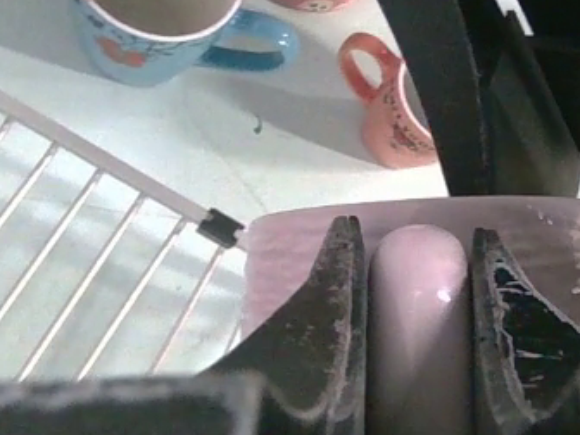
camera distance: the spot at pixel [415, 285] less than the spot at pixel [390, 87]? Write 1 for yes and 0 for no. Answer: 1
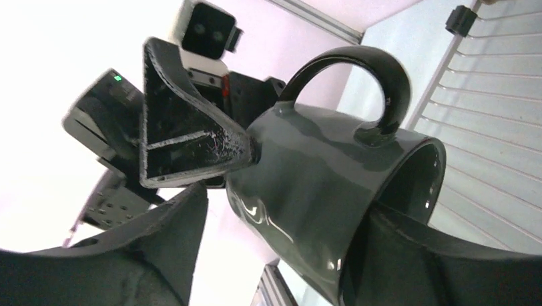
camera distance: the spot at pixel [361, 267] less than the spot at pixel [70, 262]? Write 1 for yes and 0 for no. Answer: 0
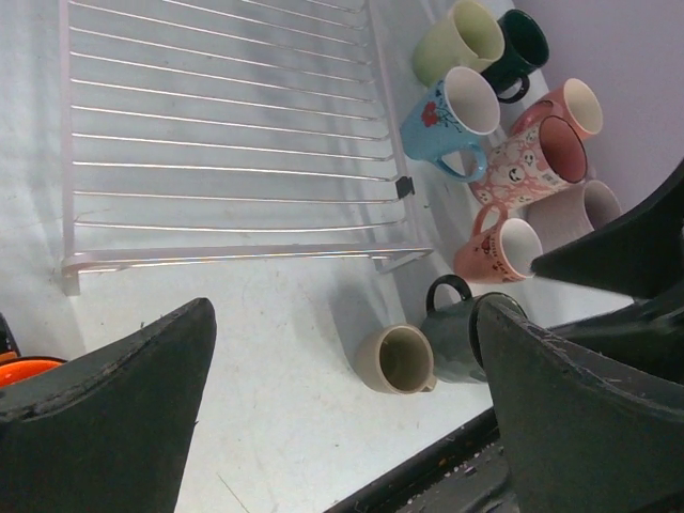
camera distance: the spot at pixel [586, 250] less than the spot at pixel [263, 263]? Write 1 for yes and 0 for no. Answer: 1
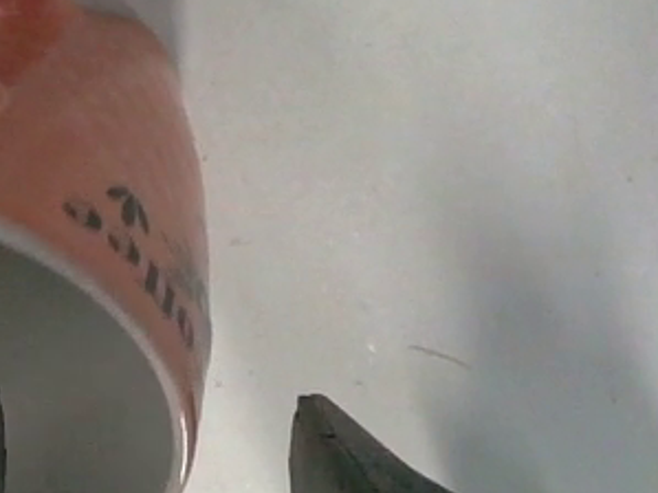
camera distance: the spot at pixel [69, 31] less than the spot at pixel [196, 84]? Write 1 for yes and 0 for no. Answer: 1
